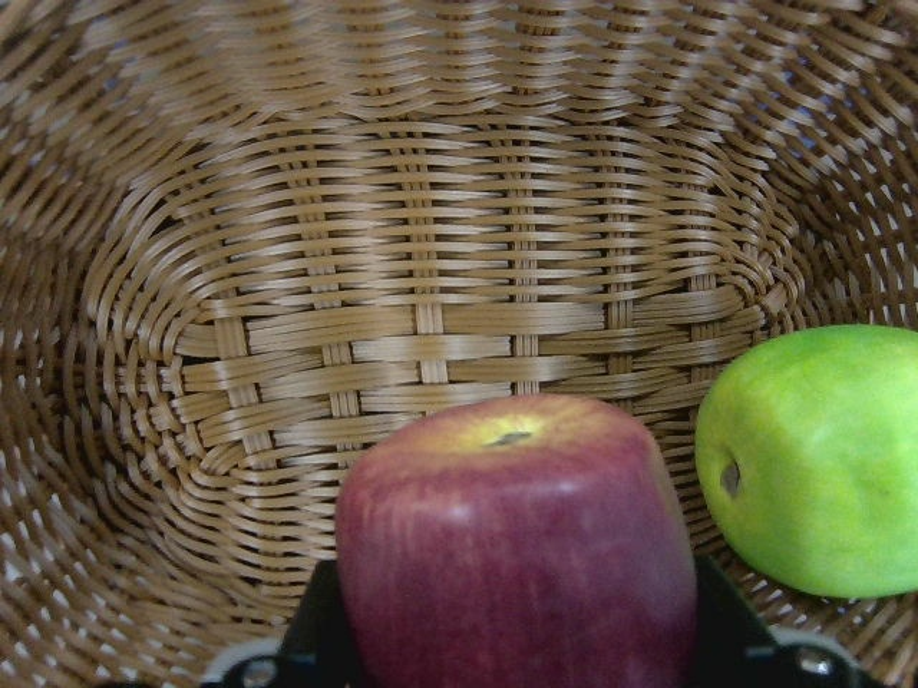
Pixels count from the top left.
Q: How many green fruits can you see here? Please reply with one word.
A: One
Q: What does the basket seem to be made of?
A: Woven wicker or wicker-like plastic
Q: What up/down adjustment of the end effector, in its own frame, centers it on the red apple at <517, 561>?
A: Around 2.1 cm up, I think.
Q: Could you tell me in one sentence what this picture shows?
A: A gripper holds a red apple over a woven basket, with a green fruit at the right side.
